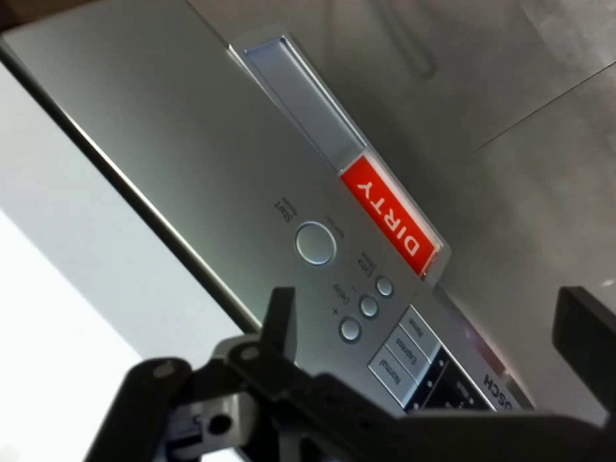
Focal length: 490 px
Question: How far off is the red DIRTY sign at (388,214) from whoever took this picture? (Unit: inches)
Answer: approx. 11.3 in

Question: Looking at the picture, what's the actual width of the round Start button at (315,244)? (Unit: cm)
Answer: approx. 2.2 cm

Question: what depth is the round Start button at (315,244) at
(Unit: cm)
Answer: approx. 23.2 cm

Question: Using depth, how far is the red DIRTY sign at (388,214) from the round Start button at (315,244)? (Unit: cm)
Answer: approx. 7.1 cm

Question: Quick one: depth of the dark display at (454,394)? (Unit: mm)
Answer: approx. 255 mm

